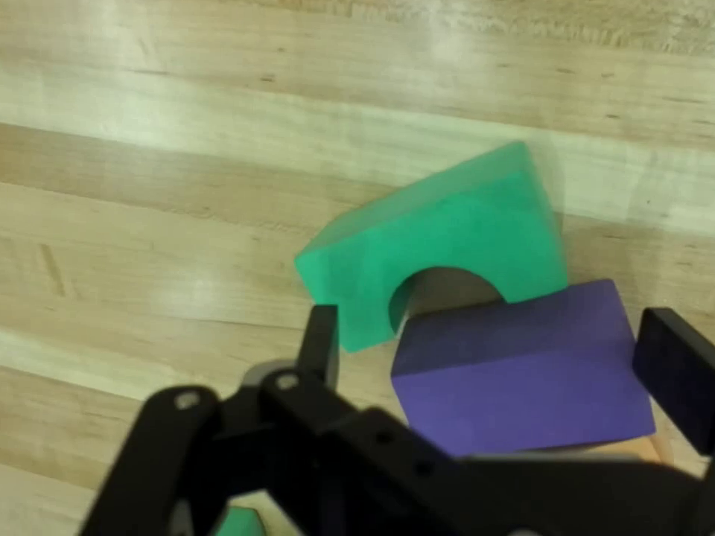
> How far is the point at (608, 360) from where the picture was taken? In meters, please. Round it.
0.15 meters
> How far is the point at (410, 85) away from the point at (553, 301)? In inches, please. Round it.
3 inches
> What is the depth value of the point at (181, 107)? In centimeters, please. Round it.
20 centimeters
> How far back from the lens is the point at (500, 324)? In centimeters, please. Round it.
18 centimeters
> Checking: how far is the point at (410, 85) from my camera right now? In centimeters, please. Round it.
17 centimeters
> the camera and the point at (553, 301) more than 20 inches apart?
nope
